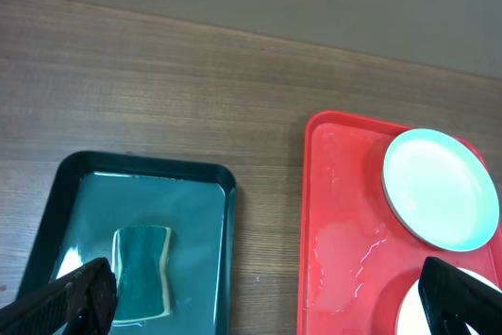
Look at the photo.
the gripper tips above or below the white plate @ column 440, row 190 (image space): Below
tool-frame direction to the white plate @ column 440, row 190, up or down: Down
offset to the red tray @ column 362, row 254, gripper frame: Right: 12.0cm, down: 19.7cm, forward: 22.6cm
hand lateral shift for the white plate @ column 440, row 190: Right: 25.4cm
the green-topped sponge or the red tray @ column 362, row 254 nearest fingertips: The green-topped sponge
